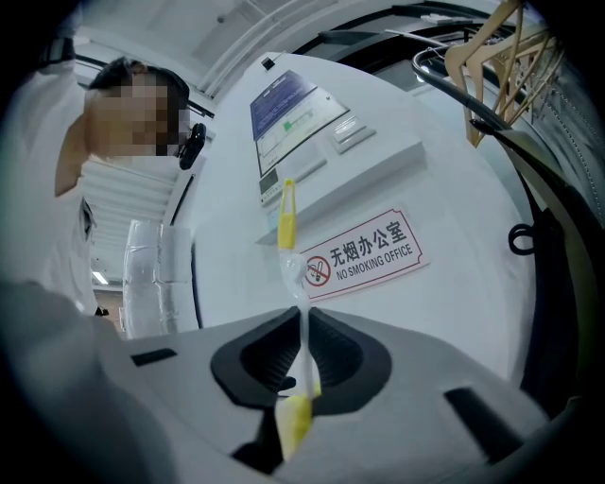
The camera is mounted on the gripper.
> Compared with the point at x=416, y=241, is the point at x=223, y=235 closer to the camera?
No.
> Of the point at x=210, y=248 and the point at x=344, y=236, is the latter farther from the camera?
No.
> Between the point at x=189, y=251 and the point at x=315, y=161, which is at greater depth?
The point at x=189, y=251.
